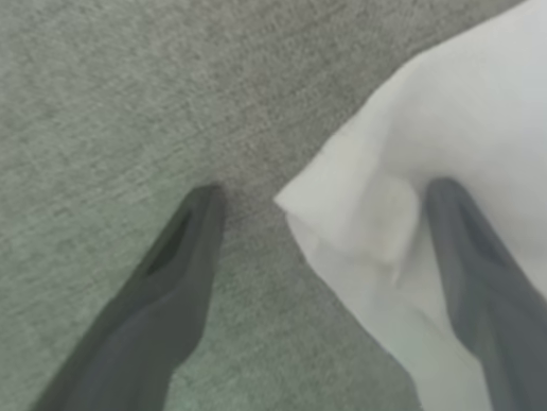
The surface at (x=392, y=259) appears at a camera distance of 9 cm.
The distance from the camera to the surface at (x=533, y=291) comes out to 7 cm.
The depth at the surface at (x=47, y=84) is 10 cm.
